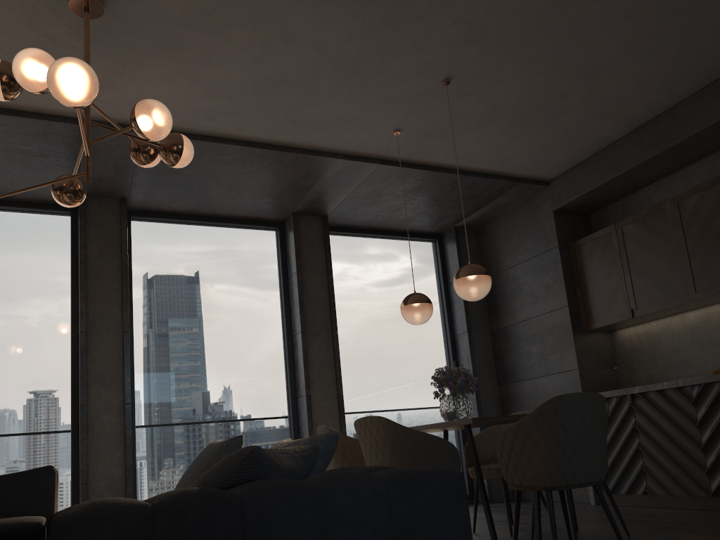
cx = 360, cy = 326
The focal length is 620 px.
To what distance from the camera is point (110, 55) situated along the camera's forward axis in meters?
3.64

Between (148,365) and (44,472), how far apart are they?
4.06 metres

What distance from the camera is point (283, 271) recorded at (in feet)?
20.4

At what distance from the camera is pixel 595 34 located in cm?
388

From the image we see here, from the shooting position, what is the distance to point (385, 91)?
4273 mm

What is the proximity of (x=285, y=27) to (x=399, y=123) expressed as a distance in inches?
54.5

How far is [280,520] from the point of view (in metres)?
1.56

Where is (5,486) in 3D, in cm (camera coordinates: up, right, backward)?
(-40, -88, -154)

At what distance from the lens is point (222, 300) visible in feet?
19.4

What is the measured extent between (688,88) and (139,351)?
4.90 meters

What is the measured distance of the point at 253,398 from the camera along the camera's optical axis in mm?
5850

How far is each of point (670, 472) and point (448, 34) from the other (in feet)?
11.7

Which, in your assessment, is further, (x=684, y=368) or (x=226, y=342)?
(x=226, y=342)

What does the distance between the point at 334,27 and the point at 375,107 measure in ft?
3.04

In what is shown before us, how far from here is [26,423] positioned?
501 centimetres

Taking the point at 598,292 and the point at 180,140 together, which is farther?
the point at 598,292

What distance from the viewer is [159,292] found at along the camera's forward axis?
18.7 ft

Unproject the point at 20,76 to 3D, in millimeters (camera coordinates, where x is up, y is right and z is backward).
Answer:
(1082, -1464, -2680)

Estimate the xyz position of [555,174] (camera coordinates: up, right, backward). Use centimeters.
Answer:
(145, 187, -593)

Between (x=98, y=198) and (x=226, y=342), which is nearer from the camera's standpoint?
(x=98, y=198)

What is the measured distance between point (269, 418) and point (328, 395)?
59 cm

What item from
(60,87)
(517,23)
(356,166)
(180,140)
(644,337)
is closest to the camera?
(60,87)

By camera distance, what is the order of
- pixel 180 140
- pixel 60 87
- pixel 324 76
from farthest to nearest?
pixel 324 76
pixel 180 140
pixel 60 87
